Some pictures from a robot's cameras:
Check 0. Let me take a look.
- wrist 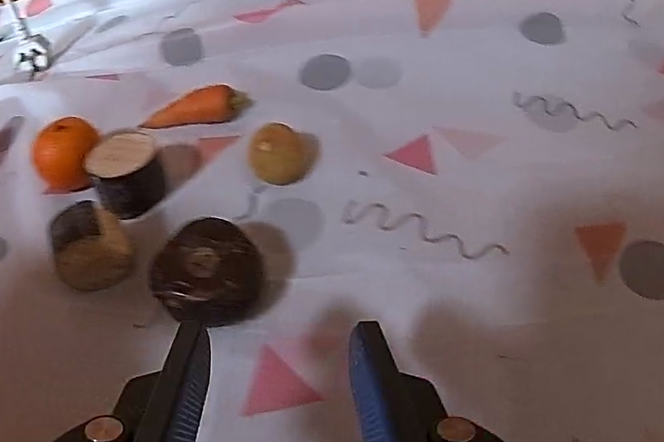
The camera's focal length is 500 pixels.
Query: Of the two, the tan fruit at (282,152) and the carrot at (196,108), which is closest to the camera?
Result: the tan fruit
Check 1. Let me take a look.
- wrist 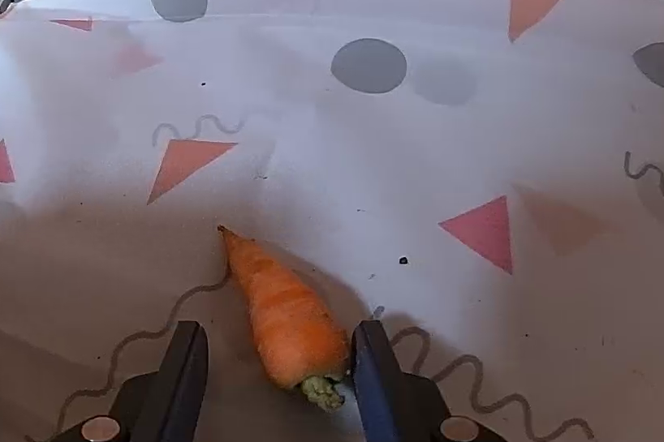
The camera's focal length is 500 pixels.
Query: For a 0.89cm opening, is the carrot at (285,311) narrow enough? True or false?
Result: false
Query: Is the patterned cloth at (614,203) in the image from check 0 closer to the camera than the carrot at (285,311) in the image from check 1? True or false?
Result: false
